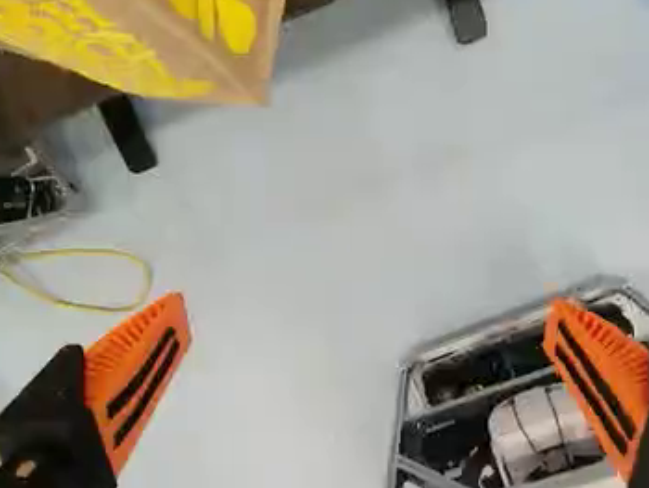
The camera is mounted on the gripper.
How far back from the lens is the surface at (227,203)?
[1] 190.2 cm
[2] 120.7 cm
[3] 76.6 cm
[2] 120.7 cm
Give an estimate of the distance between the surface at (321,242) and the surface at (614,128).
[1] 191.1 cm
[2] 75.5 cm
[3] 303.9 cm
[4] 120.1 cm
[2] 75.5 cm
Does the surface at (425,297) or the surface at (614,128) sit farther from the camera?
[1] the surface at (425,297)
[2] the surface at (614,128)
[1] the surface at (425,297)
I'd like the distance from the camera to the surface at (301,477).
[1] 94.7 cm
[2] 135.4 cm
[2] 135.4 cm
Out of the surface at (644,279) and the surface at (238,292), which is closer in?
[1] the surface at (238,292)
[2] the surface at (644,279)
[2] the surface at (644,279)
